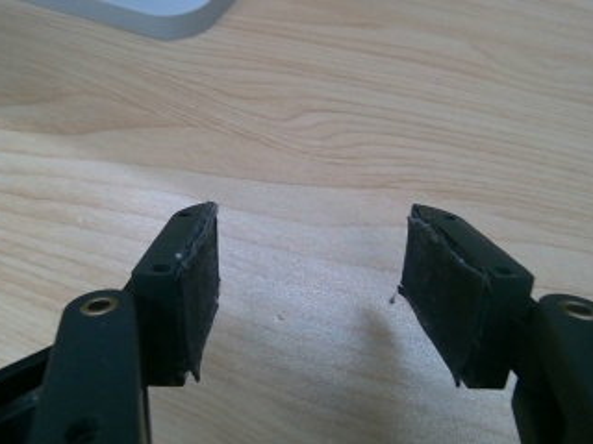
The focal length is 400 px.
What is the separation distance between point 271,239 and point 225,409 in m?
0.053

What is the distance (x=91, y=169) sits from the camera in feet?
0.477

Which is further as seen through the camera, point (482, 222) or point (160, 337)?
point (482, 222)

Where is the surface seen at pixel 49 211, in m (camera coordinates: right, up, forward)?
(-0.085, 0.003, 0.135)

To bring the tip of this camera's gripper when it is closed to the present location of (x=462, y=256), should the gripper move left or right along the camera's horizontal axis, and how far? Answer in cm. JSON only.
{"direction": "right", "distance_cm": 2.8}

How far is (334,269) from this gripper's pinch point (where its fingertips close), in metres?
0.020

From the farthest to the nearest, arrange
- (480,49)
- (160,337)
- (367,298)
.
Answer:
(480,49) → (367,298) → (160,337)

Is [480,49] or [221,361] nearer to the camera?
[221,361]

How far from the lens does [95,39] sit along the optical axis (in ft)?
0.613

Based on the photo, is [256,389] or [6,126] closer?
[256,389]

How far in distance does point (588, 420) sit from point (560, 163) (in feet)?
0.434

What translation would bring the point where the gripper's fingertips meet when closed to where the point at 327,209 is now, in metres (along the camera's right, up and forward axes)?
(0.007, 0.011, 0.028)

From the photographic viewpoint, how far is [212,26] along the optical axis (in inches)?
7.64

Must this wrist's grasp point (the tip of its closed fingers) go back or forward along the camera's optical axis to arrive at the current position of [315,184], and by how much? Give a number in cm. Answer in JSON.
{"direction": "forward", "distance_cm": 3.3}

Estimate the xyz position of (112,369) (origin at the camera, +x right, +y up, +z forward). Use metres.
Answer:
(-0.024, -0.020, 0.052)

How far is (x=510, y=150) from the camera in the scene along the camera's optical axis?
158 millimetres

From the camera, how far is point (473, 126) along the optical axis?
0.539 ft

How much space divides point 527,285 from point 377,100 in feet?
0.386

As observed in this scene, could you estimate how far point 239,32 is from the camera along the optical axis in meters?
0.193

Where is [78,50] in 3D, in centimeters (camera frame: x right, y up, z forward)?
(-10.1, 8.0, 18.2)

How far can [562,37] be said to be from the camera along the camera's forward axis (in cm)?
19.9

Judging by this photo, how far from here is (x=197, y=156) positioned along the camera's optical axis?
151mm

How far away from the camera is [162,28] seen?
184 millimetres

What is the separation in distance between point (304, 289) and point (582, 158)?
0.121 metres

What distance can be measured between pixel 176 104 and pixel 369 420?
0.445 feet

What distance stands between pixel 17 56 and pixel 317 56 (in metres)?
0.138

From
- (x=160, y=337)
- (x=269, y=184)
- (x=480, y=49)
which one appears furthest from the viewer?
(x=480, y=49)
